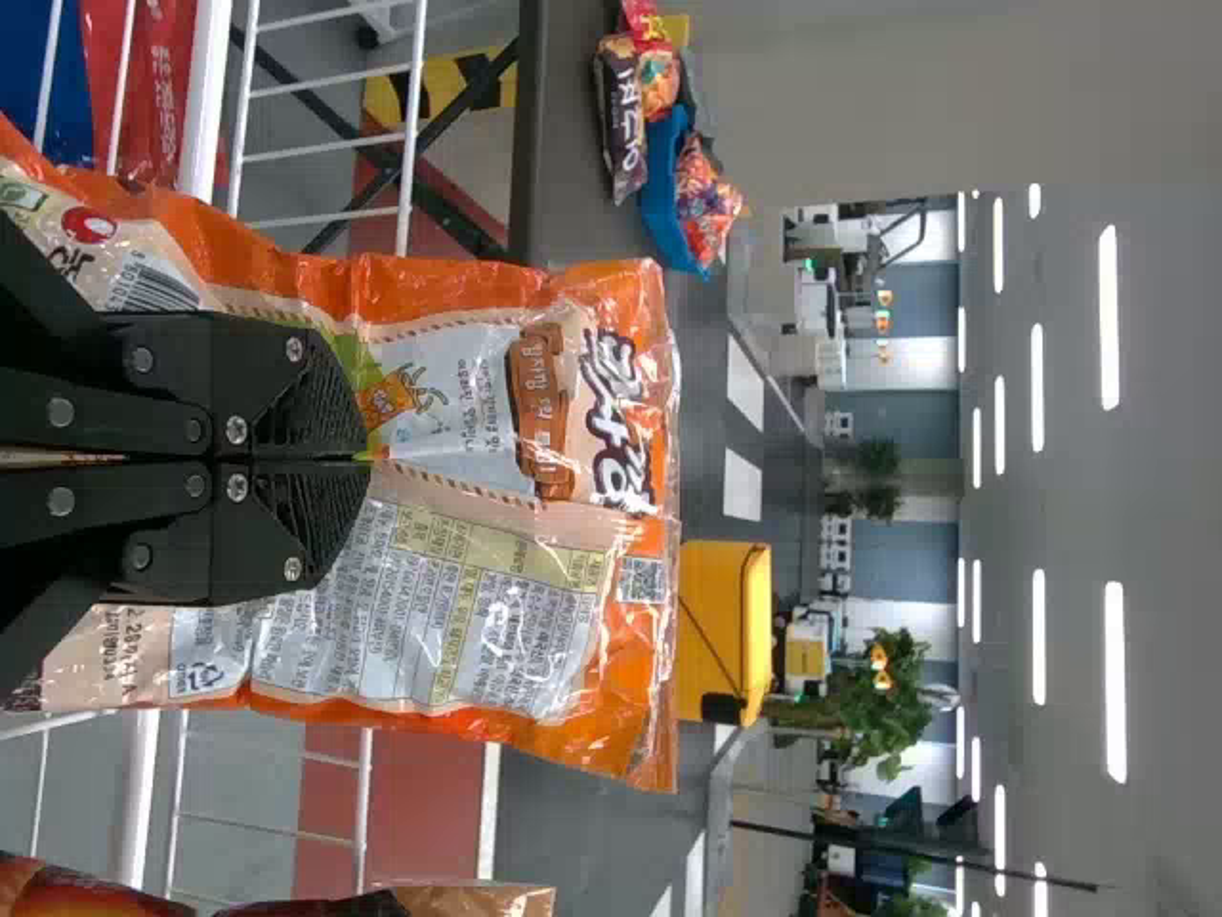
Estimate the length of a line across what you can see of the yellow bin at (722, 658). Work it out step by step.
Actual span: about 74.5 cm
Edges: (723, 541), (723, 721)
Span in the image = 721 - 541 = 180 px
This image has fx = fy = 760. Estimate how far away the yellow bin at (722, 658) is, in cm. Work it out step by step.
Distance = focal length * actual span / span in the image = 760 * 74.5 / 180 = 314.6 cm
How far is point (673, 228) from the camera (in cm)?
140.5
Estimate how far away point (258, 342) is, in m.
0.133
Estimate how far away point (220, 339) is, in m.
0.125
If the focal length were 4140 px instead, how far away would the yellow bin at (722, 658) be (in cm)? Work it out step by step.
Distance = focal length * actual span / span in the image = 4140 * 74.5 / 180 = 1713.5 cm
